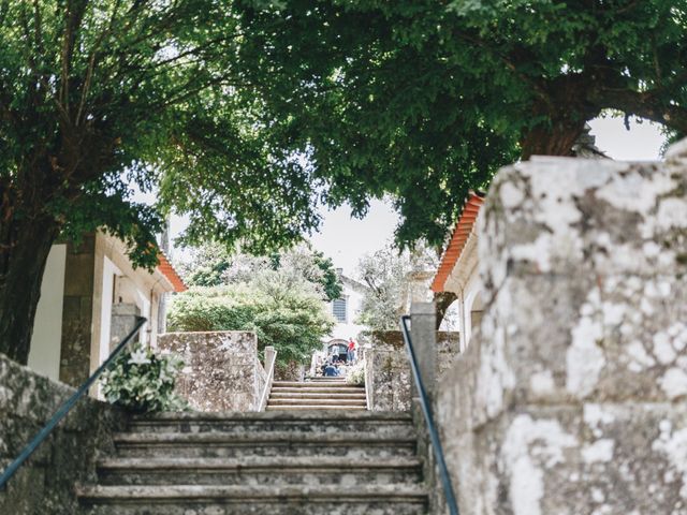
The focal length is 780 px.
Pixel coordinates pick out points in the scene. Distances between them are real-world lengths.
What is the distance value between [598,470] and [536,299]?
0.50 m

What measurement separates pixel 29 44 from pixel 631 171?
21.0 feet

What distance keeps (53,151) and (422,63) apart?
378cm

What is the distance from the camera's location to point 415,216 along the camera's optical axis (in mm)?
9102

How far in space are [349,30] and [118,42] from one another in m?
2.11

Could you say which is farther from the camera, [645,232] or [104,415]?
[104,415]

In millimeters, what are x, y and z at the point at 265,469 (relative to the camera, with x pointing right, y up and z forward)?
(-534, -1455, 5352)

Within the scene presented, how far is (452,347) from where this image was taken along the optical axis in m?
15.8

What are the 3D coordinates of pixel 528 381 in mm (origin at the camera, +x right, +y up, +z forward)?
(522, -350, 2199)

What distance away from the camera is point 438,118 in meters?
7.75

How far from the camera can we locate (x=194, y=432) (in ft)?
19.7

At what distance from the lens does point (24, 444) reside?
162 inches

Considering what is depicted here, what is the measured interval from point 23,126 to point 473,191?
4893 millimetres

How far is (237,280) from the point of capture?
35.7 metres

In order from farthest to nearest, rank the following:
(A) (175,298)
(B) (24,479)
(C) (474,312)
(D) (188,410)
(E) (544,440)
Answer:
(A) (175,298) → (C) (474,312) → (D) (188,410) → (B) (24,479) → (E) (544,440)

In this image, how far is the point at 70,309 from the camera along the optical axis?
1066 cm

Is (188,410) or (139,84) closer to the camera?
(188,410)

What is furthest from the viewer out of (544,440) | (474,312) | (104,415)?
(474,312)

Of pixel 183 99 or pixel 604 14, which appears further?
pixel 183 99

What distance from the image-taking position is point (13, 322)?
7.32 meters

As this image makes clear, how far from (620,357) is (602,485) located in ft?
1.17

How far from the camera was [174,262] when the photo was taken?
42250mm

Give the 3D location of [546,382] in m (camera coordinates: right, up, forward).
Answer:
(0.57, -0.35, 2.20)
